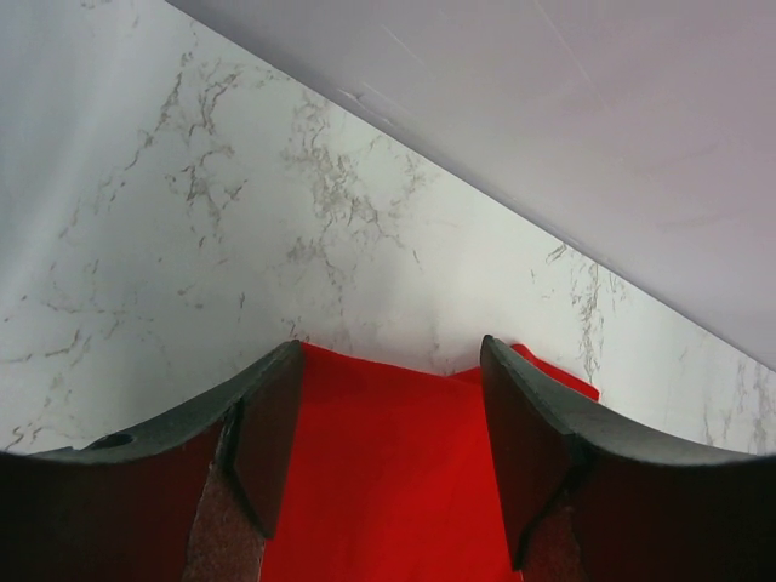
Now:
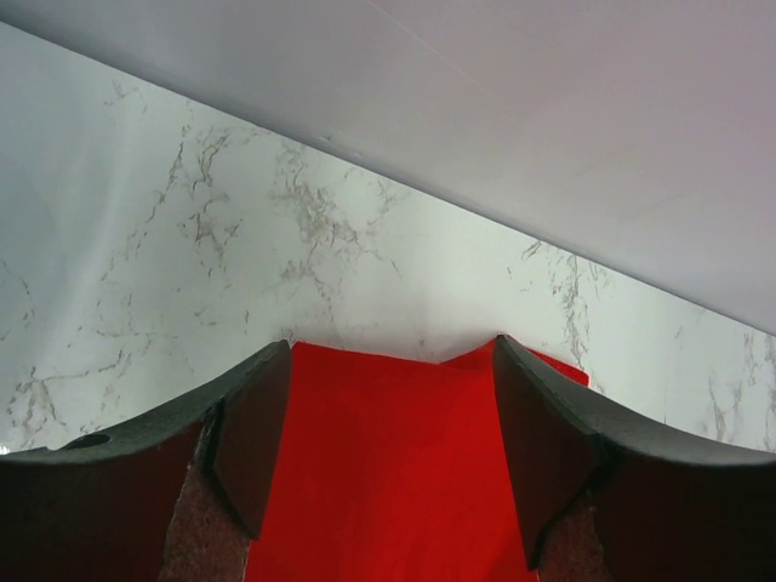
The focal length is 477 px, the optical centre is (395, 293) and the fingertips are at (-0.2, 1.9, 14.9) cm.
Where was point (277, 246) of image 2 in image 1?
[285, 218]
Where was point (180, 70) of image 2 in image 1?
out of view
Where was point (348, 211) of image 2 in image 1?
[371, 186]
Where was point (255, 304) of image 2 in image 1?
[253, 287]
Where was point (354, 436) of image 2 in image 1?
[355, 453]
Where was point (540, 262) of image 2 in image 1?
[563, 268]
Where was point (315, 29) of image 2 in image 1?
out of view
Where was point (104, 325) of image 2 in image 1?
[58, 296]
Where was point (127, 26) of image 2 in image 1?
out of view
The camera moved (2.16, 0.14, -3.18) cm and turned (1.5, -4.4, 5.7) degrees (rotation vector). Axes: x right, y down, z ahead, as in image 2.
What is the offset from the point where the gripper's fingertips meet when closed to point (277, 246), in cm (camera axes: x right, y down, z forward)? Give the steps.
Same point in image 1: (285, 218)
Lens distortion: small
Corrected for the turn = (285, 218) rotated by (-1.5, 4.4, -5.7) degrees = (317, 241)
Shift in x = 317 - 277 = 40 px
Pixels from centre = 317 - 395 = -78 px
Depth = (focal length * move right - pixels from centre * move ahead) / shift = (477 * 2.16 - (-78) * (-3.18)) / 40 = (1030.32 - 248.04) / 40 = 782.28 / 40 = 19.6 cm
Right of the camera = (x - centre x) * depth / focal length = (277 - 395) * 19.6 / 477 = -4.8 cm
Down from the camera = (y - centre y) * depth / focal length = (246 - 293) * 19.6 / 477 = -1.9 cm
From the fingertips = (right, down, depth) - fingertips = (-4.8, -1.9, 19.6) - (-0.2, 1.9, 14.9) = (-4.6, -3.8, 4.7) cm
Between the fingers? no
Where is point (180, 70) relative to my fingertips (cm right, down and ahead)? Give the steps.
Same point in image 1: out of view, so can't triangulate
Estimated depth ~ 17.2 cm
Right of the camera ~ -7.9 cm
Down from the camera ~ -8.1 cm
From the fingertips = (right, down, depth) - fingertips = (-7.9, -8.1, 17.2) - (-0.2, 1.9, 14.9) = (-7.7, -10.0, 2.3) cm
Between the fingers? no
